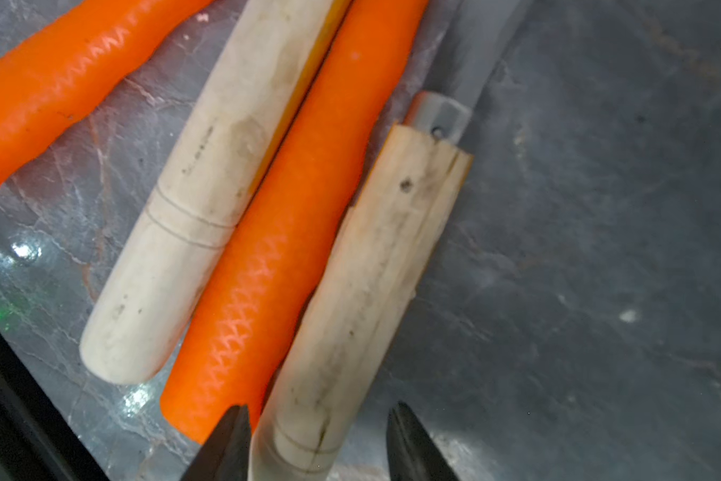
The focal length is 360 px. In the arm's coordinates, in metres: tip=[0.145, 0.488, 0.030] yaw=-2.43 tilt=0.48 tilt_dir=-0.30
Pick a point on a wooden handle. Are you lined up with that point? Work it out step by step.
Wooden handle: at (348, 299)
Going straight down, the gripper lands at: (321, 424)
Gap right in the picture ≈ 0.008 m
Gap up in the picture ≈ 0.033 m
Picture right, in the arm's axes = (cos(yaw), sin(yaw)) = (cos(-2.43), sin(-2.43)) = (-0.757, -0.653)
Picture up, in the arm's axes = (-sin(yaw), cos(yaw)) = (0.653, -0.757)
Move = gap right × picture right + gap up × picture up = 0.008 × (-0.757, -0.653) + 0.033 × (0.653, -0.757) = (0.015, -0.030) m
New position = tip + move = (0.145, 0.488) + (0.015, -0.030) = (0.160, 0.458) m
Distance to move = √(0.015² + (-0.030)²) = 0.034 m
Lined up (within 0.02 m)? 0.034 ≥ 0.02, so no
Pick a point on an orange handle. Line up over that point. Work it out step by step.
Orange handle: at (287, 212)
Going straight down, the gripper lands at: (321, 424)
Gap right in the picture ≈ -0.009 m
Gap up in the picture ≈ 0.052 m
Picture right, in the arm's axes = (cos(yaw), sin(yaw)) = (cos(-2.43), sin(-2.43)) = (-0.757, -0.653)
Picture up, in the arm's axes = (-sin(yaw), cos(yaw)) = (0.653, -0.757)
Move = gap right × picture right + gap up × picture up = -0.009 × (-0.757, -0.653) + 0.052 × (0.653, -0.757) = (0.041, -0.033) m
New position = tip + move = (0.145, 0.488) + (0.041, -0.033) = (0.186, 0.455) m
Distance to move = √(0.041² + (-0.033)²) = 0.053 m
Lined up already (within 0.02 m)? 0.053 ≥ 0.02, so no
